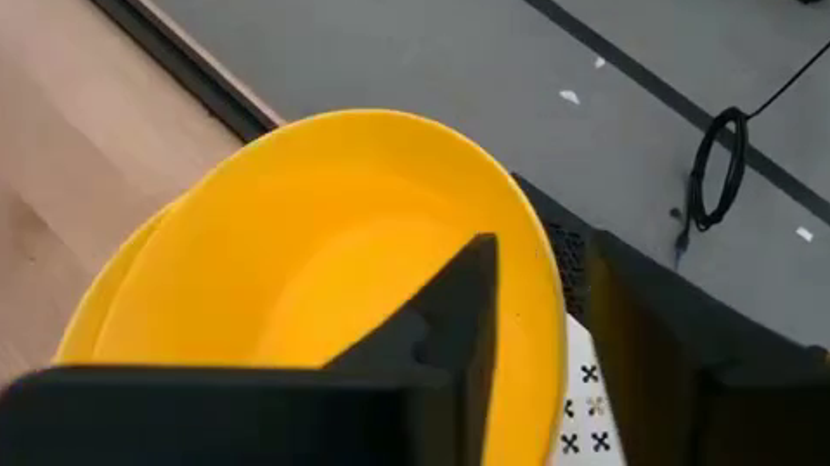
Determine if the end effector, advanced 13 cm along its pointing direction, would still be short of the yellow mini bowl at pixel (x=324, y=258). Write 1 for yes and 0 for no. 0
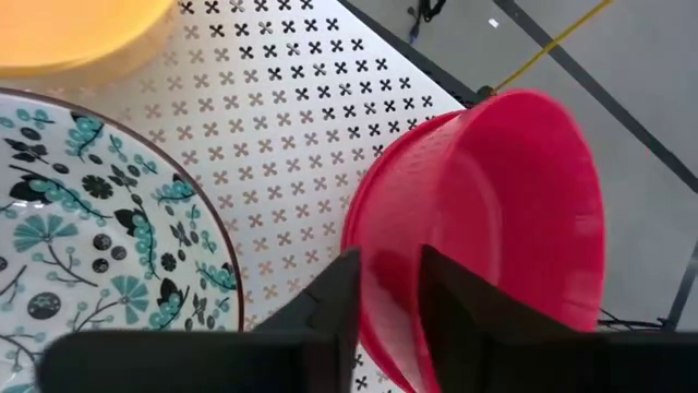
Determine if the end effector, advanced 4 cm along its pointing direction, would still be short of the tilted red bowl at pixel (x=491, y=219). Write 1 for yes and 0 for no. 1
